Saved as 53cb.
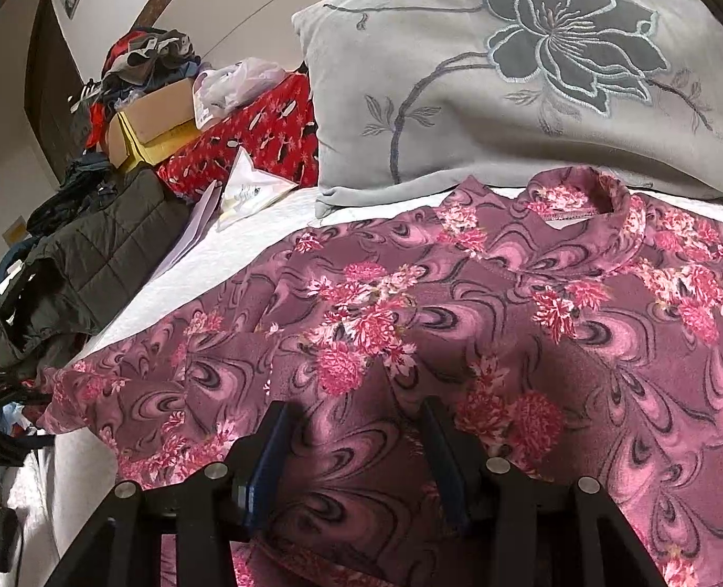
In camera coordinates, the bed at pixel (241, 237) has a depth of 36.9 cm.
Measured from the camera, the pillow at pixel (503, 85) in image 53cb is 20.2 cm away.
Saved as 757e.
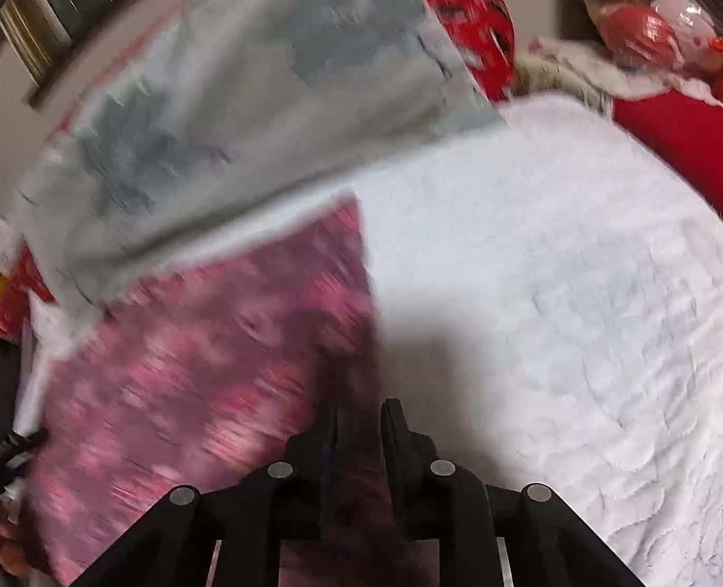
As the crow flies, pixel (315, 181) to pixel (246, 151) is 7.4 cm.
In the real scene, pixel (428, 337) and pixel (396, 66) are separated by 24.7 cm, point to point.
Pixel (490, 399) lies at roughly 12.8 cm from the camera.
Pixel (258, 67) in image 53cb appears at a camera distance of 50.5 cm.
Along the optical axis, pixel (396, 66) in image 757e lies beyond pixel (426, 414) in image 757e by 10.9 cm.
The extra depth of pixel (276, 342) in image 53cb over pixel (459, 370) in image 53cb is 3.8 cm.
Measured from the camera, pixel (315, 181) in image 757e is 30.0 cm away.
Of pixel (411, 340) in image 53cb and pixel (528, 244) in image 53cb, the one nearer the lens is pixel (411, 340) in image 53cb.
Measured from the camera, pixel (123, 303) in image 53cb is 38.9 cm away.
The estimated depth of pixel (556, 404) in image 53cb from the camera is 9.2 cm.
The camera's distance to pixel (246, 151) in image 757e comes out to 27.5 cm.
